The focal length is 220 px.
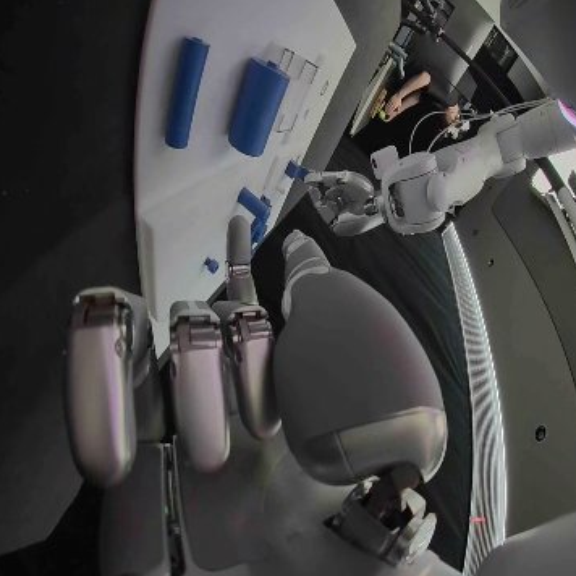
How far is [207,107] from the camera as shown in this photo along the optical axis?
0.408ft

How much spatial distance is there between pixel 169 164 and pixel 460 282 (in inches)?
118.25

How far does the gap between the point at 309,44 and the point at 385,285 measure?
1490 millimetres

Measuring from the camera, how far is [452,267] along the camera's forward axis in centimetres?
235.0

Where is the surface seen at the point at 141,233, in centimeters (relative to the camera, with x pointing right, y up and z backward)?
(-10.4, 3.0, -13.2)

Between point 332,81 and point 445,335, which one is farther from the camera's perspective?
point 445,335

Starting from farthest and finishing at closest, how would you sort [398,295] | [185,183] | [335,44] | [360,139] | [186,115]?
1. [360,139]
2. [398,295]
3. [335,44]
4. [185,183]
5. [186,115]

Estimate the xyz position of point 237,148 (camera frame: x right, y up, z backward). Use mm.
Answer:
(-41, 90, -158)

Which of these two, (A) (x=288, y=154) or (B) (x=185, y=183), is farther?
(A) (x=288, y=154)

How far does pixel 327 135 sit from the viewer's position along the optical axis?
1.763ft

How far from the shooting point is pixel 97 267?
0.375ft

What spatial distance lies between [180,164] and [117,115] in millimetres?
59

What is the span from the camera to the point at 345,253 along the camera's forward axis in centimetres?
143.2

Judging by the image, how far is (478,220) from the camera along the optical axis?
7.066 feet

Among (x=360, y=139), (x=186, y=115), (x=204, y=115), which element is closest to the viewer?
(x=186, y=115)

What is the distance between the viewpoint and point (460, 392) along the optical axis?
140.1 centimetres

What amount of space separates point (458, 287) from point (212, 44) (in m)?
2.96

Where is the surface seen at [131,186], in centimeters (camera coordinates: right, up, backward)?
(-10.0, 5.1, -11.2)

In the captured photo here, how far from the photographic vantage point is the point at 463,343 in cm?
173.1

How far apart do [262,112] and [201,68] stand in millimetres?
63

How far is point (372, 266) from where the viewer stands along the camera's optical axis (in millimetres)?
1517

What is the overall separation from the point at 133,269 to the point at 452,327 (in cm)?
233.7

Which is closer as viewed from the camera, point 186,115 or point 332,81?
point 186,115
